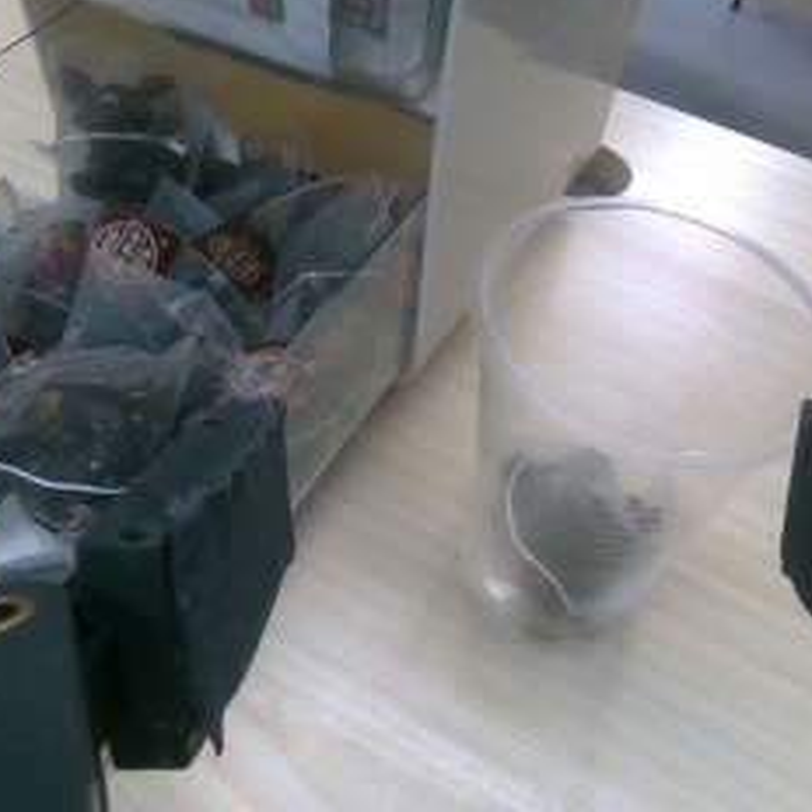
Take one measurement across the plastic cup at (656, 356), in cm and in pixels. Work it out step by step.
Real span ~ 8.2 cm
Edges: (654, 580), (659, 206)
Span in pixels = sqrt((659 - 654)**2 + (580 - 206)**2) = 374 px
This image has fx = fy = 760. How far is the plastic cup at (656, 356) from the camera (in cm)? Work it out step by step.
Depth = focal length * real span / span in pixels = 760 * 8.2 / 374 = 16.7 cm
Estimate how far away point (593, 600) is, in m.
0.177
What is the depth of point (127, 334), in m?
0.176
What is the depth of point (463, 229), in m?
0.202
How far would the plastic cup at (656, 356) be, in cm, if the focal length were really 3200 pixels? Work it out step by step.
Depth = focal length * real span / span in pixels = 3200 * 8.2 / 374 = 70.2 cm
